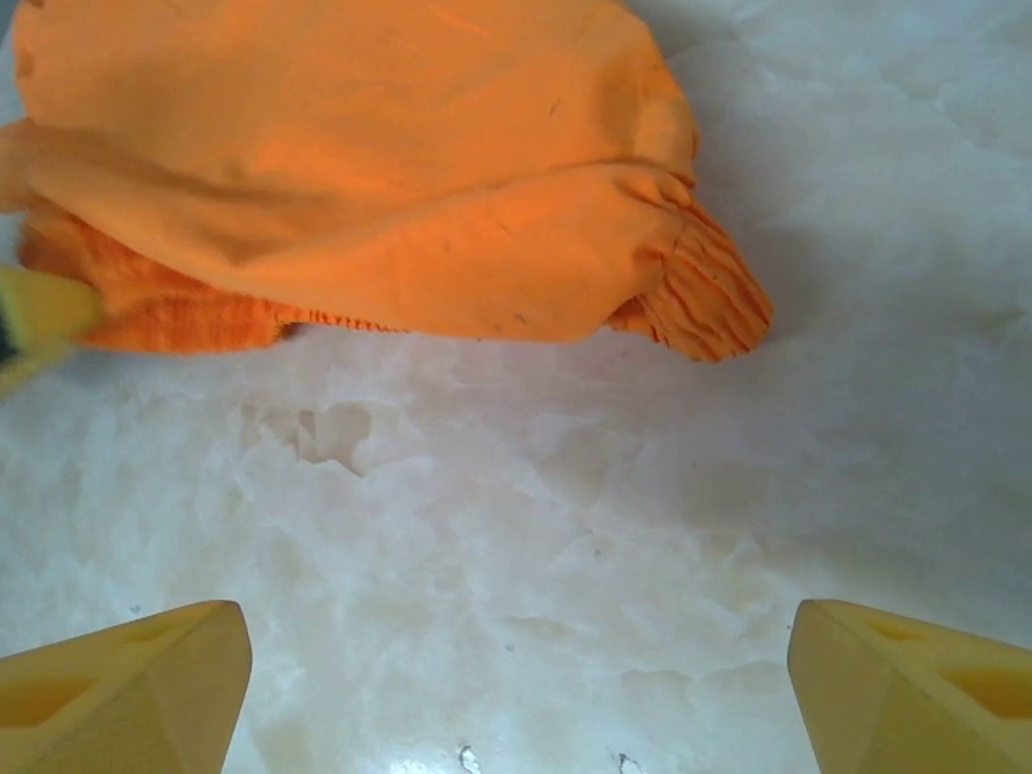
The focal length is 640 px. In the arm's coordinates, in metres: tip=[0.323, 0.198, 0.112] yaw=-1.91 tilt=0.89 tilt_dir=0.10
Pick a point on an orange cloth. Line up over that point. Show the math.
Orange cloth: pixel (445, 168)
Where the gripper would land: (683, 620)
Error right in the image ≈ -0.057 m
Error up in the image ≈ 0.143 m
Image right, in the arm's axes = (cos(yaw), sin(yaw)) = (cos(-1.91), sin(-1.91)) = (-0.333, -0.943)
Image up, in the arm's axes = (-sin(yaw), cos(yaw)) = (0.943, -0.333)
Move = error right * image right + error up * image up = -0.057 * (-0.333, -0.943) + 0.143 * (0.943, -0.333) = (0.154, 0.006) m
New position = tip + move = (0.323, 0.198) + (0.154, 0.006) = (0.477, 0.204) m
Distance to move = sqrt(0.154^2 + 0.006^2) = 0.154 m
Lined up already (within 0.02 m)? 0.154 >= 0.02, so no
